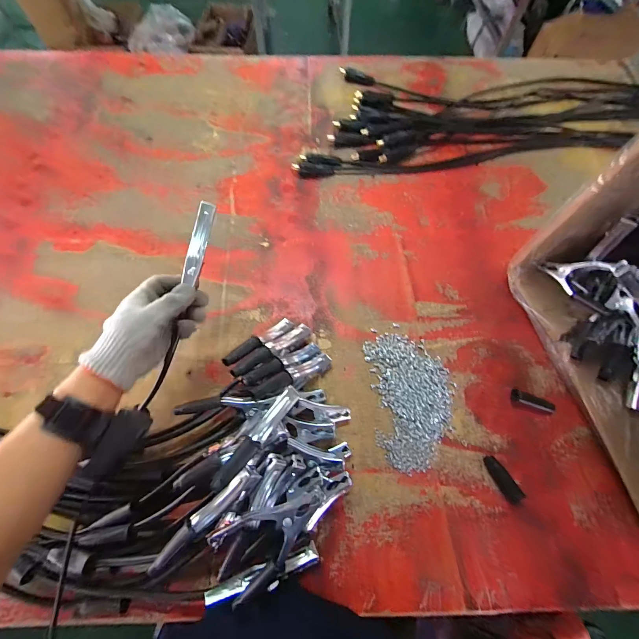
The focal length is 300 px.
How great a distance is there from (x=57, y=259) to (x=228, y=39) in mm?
2238

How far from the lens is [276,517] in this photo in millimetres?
342

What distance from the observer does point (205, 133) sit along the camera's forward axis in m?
0.738

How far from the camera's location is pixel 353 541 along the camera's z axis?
0.417 metres

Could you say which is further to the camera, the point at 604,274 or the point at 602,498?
the point at 604,274

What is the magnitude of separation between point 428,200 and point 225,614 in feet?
2.625

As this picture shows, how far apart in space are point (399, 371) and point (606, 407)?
306 mm

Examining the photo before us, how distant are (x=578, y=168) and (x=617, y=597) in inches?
31.35

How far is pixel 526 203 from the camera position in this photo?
662 mm

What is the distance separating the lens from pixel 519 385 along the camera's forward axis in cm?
50.3

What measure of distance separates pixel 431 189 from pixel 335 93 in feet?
1.296

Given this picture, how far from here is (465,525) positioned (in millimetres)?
423

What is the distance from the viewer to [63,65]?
2.739ft

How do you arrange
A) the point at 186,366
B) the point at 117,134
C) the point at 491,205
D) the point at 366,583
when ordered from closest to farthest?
the point at 366,583
the point at 186,366
the point at 491,205
the point at 117,134

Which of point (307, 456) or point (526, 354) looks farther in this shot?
point (526, 354)

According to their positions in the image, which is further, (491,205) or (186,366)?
(491,205)

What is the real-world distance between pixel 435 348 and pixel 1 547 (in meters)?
0.562

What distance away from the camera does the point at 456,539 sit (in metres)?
0.418

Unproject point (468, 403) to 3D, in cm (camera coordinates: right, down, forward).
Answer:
(24.4, 13.9, 50.1)

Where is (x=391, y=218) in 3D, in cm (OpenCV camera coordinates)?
(15.2, -21.1, 64.0)

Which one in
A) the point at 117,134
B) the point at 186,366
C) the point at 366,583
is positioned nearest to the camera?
the point at 366,583

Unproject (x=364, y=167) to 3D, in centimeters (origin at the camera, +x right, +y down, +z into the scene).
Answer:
(10.2, -34.5, 68.9)

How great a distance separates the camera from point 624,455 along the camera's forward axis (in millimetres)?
434
